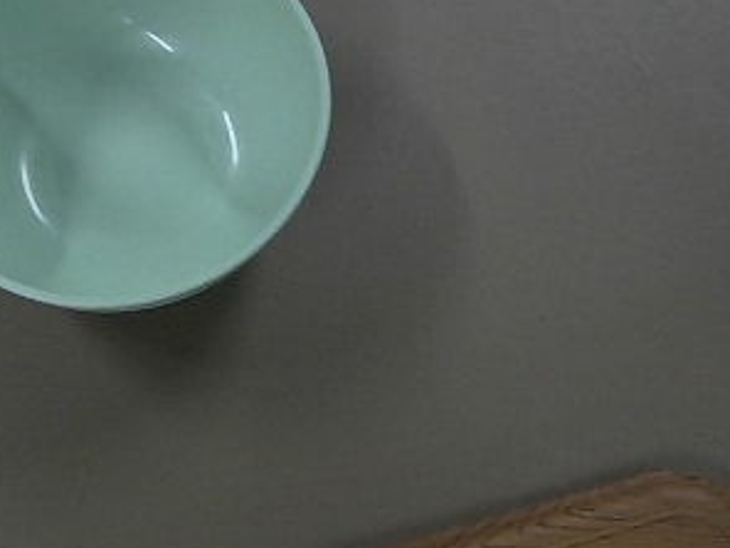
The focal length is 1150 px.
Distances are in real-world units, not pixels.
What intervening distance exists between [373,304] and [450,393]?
39 mm

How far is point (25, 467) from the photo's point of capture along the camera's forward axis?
372mm

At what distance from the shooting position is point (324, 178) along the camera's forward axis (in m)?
0.409

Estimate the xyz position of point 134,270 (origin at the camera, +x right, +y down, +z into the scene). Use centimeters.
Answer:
(-7.7, -0.1, 38.1)

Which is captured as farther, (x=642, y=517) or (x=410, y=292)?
(x=410, y=292)

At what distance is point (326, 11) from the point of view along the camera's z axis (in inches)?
16.87

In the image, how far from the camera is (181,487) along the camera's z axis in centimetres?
37.4

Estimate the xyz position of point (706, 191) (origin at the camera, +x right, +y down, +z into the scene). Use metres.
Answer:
(0.123, -0.030, 0.417)

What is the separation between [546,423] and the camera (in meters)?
0.388

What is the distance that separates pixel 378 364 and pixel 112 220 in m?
0.104

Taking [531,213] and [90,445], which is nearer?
[90,445]

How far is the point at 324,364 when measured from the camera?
389 millimetres

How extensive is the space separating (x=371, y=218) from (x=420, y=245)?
0.020m

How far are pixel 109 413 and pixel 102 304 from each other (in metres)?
0.062

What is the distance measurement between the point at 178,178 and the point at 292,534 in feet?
0.413

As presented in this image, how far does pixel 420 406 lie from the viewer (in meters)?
0.387

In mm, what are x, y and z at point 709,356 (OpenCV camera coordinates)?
(116, 28, 398)

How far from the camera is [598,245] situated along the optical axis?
0.408 meters

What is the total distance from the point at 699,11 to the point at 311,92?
170mm

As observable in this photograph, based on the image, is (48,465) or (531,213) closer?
(48,465)

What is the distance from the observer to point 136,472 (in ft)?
1.229
